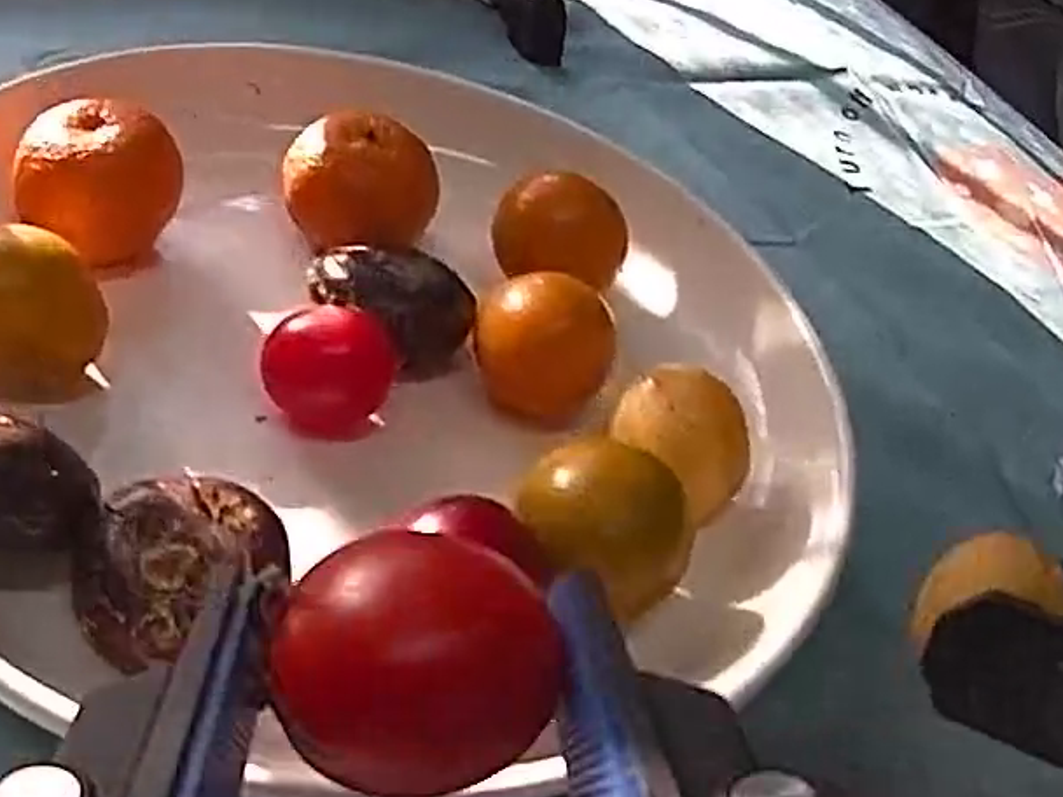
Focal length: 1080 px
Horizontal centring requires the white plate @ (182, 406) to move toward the right.
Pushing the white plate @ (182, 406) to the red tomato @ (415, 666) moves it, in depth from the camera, closer
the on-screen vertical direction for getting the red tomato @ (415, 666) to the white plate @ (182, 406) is up
